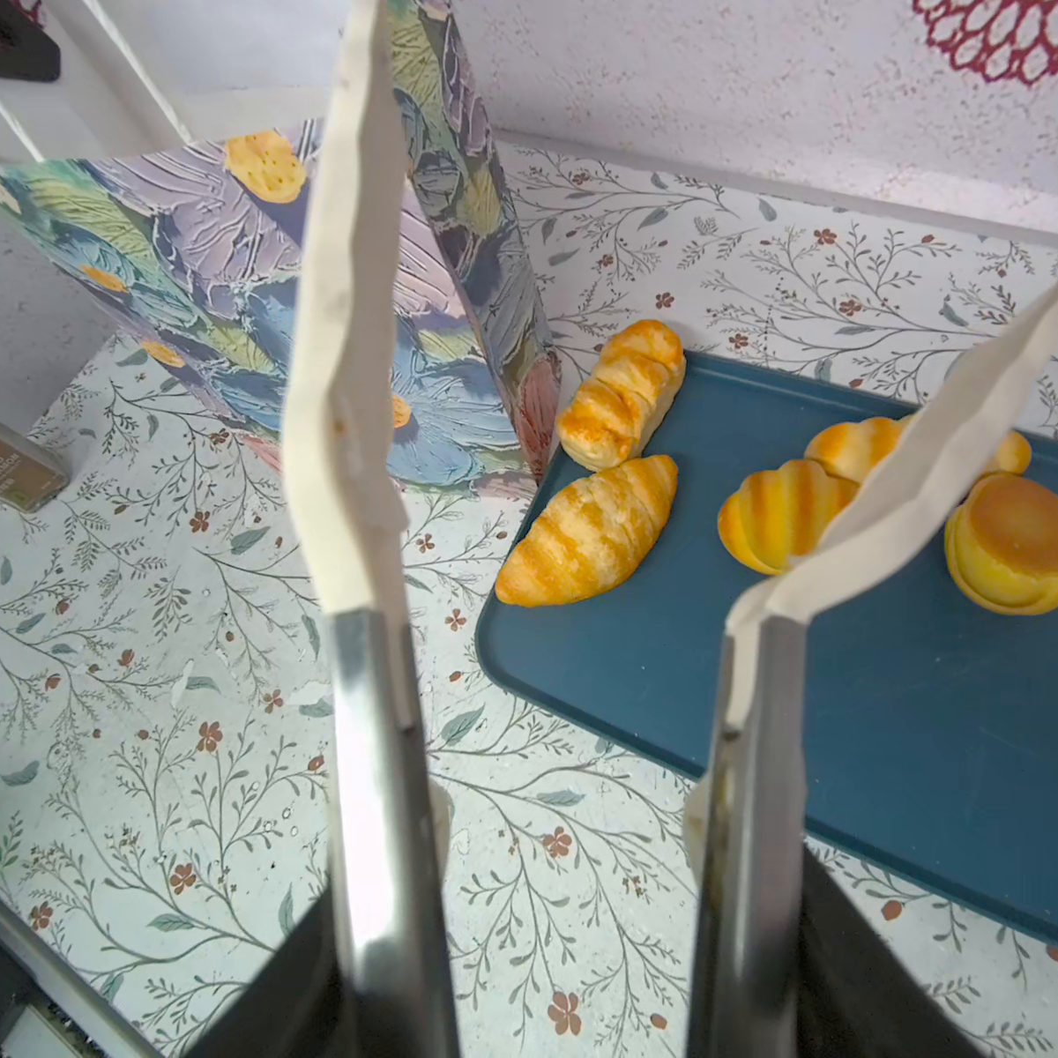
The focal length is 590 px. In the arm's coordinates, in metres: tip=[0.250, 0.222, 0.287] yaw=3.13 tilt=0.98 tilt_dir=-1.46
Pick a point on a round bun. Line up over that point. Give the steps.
Round bun: at (1017, 545)
Where the gripper would land: (669, 858)
Gap right in the picture ≈ 0.195 m
Gap up in the picture ≈ 0.133 m
Picture right, in the arm's axes = (cos(yaw), sin(yaw)) = (cos(3.13), sin(3.13)) = (-1.000, 0.012)
Picture up, in the arm's axes = (-sin(yaw), cos(yaw)) = (-0.012, -1.000)
Move = gap right × picture right + gap up × picture up = 0.195 × (-1.000, 0.012) + 0.133 × (-0.012, -1.000) = (-0.197, -0.131) m
Target = tip + move = (0.250, 0.222) + (-0.197, -0.131) = (0.053, 0.091) m
Length of the move = √((-0.197)² + (-0.131)²) = 0.237 m
Lined up before the move (within 0.02 m)? 0.237 ≥ 0.02, so no
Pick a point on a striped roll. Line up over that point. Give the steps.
Striped roll: at (621, 393)
Where the gripper would land: (669, 858)
Gap right in the picture ≈ -0.010 m
Gap up in the picture ≈ 0.266 m
Picture right, in the arm's axes = (cos(yaw), sin(yaw)) = (cos(3.13), sin(3.13)) = (-1.000, 0.012)
Picture up, in the arm's axes = (-sin(yaw), cos(yaw)) = (-0.012, -1.000)
Move = gap right × picture right + gap up × picture up = -0.010 × (-1.000, 0.012) + 0.266 × (-0.012, -1.000) = (0.007, -0.266) m
Target = tip + move = (0.250, 0.222) + (0.007, -0.266) = (0.257, -0.044) m
Length of the move = √(0.007² + (-0.266)²) = 0.266 m
Lined up before the move (within 0.02 m)? 0.266 ≥ 0.02, so no
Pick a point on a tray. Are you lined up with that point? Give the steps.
Tray: at (890, 733)
Where the gripper would land: (669, 858)
Gap right in the picture ≈ 0.129 m
Gap up in the picture ≈ 0.058 m
Picture right, in the arm's axes = (cos(yaw), sin(yaw)) = (cos(3.13), sin(3.13)) = (-1.000, 0.012)
Picture up, in the arm's axes = (-sin(yaw), cos(yaw)) = (-0.012, -1.000)
Move = gap right × picture right + gap up × picture up = 0.129 × (-1.000, 0.012) + 0.058 × (-0.012, -1.000) = (-0.130, -0.056) m
Target = tip + move = (0.250, 0.222) + (-0.130, -0.056) = (0.120, 0.166) m
Length of the move = √((-0.130)² + (-0.056)²) = 0.142 m
Lined up (within 0.02 m)? 0.142 ≥ 0.02, so no
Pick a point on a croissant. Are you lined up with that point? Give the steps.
Croissant: at (588, 532)
Where the gripper would land: (669, 858)
Gap right in the picture ≈ -0.034 m
Gap up in the picture ≈ 0.167 m
Picture right, in the arm's axes = (cos(yaw), sin(yaw)) = (cos(3.13), sin(3.13)) = (-1.000, 0.012)
Picture up, in the arm's axes = (-sin(yaw), cos(yaw)) = (-0.012, -1.000)
Move = gap right × picture right + gap up × picture up = -0.034 × (-1.000, 0.012) + 0.167 × (-0.012, -1.000) = (0.032, -0.167) m
Target = tip + move = (0.250, 0.222) + (0.032, -0.167) = (0.282, 0.055) m
Length of the move = √(0.032² + (-0.167)²) = 0.170 m
Lined up (within 0.02 m)? 0.170 ≥ 0.02, so no
